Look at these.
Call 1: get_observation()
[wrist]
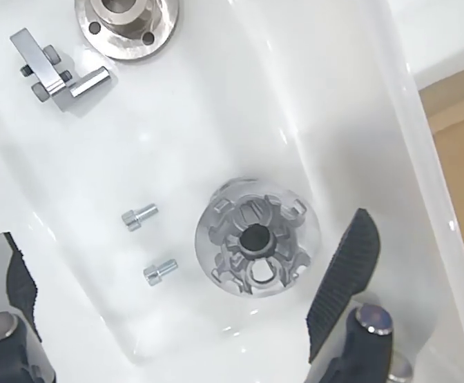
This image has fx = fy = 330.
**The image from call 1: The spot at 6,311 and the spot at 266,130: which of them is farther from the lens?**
The spot at 266,130

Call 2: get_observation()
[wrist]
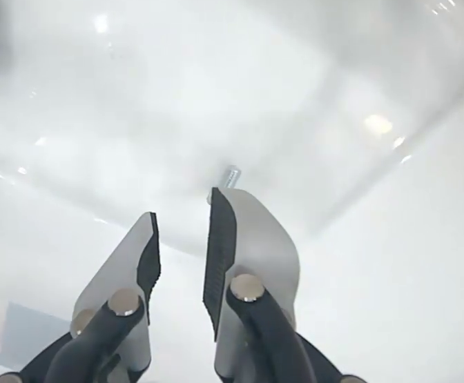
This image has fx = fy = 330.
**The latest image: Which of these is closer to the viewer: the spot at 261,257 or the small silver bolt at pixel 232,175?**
The spot at 261,257

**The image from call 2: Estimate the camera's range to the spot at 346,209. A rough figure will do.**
0.19 m

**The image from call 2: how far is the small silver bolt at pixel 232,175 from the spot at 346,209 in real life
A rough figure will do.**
0.07 m

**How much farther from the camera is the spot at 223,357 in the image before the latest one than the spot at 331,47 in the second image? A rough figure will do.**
0.10 m

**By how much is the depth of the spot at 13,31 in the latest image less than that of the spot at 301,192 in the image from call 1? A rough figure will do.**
0.09 m

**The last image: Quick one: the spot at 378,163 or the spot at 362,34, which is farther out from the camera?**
The spot at 378,163

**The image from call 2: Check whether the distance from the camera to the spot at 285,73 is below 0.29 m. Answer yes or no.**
Yes

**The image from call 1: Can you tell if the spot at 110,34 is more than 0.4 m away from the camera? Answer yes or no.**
No

